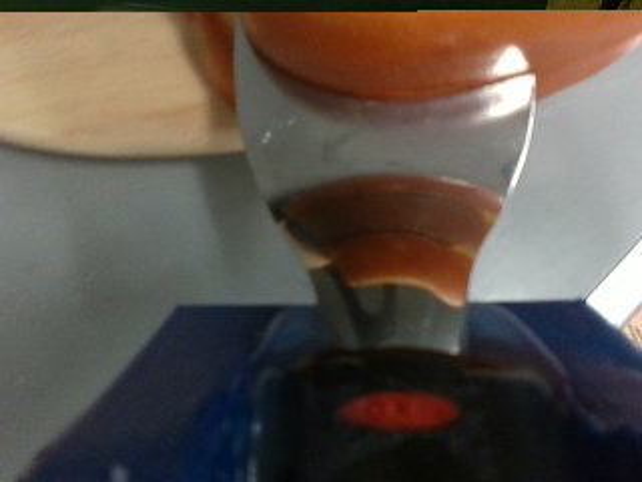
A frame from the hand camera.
<question>What's the depth to point (135, 47)? Reply in plain English.</question>
<answer>It's roughly 114 mm from the lens.</answer>
<question>What distance is there between point (49, 398) and point (5, 308)? Reply in plain English.</question>
<answer>I get 20 mm.</answer>
<question>Find the distance between point (119, 121) and point (23, 374). Reply in plain English.</question>
<answer>~52 mm</answer>
<question>Does point (5, 308) fall at a range of less than 50 mm from the camera?</question>
<answer>No</answer>
<question>Work out how far point (37, 157) is from the camera's viewpoint. Reply in plain English.</question>
<answer>About 126 mm.</answer>
<question>What distance is point (21, 25) from the camera at? Reply in plain English.</question>
<answer>Close to 116 mm.</answer>
<question>Need depth of point (49, 398) from the camera. Reply in plain English.</question>
<answer>I'd say 118 mm.</answer>
